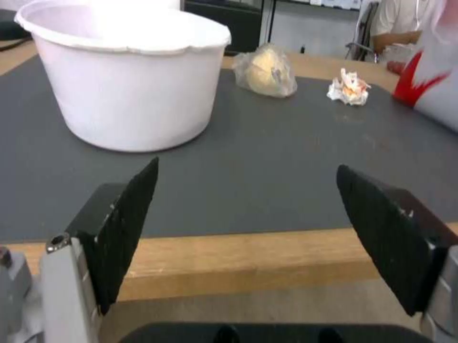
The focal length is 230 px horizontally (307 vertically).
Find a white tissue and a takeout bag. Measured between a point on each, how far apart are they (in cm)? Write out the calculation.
White tissue: pixel (348, 91), depth ≈ 47.7 cm
Takeout bag: pixel (427, 87), depth ≈ 45.7 cm
Difference across the image ≈ 14.7 cm
Depth difference = 47.7 − 45.7 = 2.0 cm
Total distance = √(difference across the image² + depth difference²) = √(14.7² + 2.0²) = 14.8 cm
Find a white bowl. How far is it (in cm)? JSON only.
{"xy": [132, 70], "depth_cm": 20.1}
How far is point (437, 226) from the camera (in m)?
0.077
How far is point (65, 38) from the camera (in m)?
0.181
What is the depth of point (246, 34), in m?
0.623
